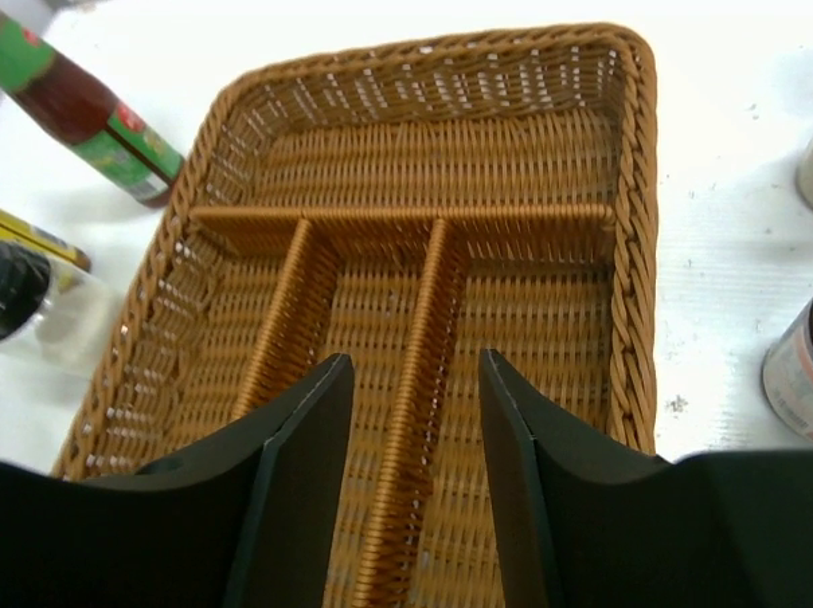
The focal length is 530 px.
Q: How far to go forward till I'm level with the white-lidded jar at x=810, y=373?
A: 2.1 centimeters.
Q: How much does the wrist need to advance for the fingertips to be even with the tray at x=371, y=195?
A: 20.4 centimeters.
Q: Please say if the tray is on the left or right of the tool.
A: Left.
